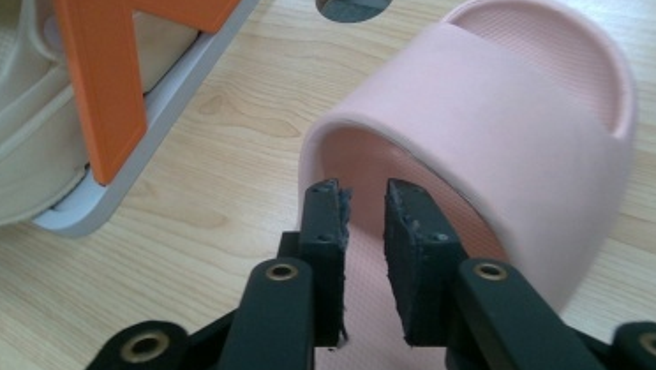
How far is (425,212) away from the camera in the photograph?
88 mm

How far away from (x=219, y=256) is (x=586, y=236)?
14.8cm

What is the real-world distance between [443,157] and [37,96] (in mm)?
177

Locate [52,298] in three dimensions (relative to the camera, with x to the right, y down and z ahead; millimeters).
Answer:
(-135, 56, 187)

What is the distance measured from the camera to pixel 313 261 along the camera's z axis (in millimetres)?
76

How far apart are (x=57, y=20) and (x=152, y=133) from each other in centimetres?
6.8

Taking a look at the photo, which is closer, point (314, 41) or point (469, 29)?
point (469, 29)

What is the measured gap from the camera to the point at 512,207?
9.4 centimetres

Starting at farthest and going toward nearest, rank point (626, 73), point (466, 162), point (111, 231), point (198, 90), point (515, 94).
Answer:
1. point (198, 90)
2. point (111, 231)
3. point (626, 73)
4. point (515, 94)
5. point (466, 162)

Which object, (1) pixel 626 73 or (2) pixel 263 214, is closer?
(1) pixel 626 73

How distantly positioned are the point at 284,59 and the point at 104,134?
106 millimetres

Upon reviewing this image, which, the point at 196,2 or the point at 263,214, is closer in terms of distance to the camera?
the point at 263,214

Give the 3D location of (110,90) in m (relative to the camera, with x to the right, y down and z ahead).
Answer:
(-0.101, -0.044, 0.179)

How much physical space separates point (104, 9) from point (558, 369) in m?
0.20

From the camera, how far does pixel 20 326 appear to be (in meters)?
0.18

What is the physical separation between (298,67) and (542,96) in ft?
0.47

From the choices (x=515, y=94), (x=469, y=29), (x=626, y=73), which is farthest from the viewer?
(x=469, y=29)

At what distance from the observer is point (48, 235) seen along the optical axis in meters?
0.20

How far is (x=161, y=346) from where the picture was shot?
0.06 m

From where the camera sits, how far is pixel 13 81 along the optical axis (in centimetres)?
16.4

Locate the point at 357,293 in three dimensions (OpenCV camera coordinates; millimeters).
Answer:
(12, 46, 162)

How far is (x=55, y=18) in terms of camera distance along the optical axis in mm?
167

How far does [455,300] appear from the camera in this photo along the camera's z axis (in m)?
0.07
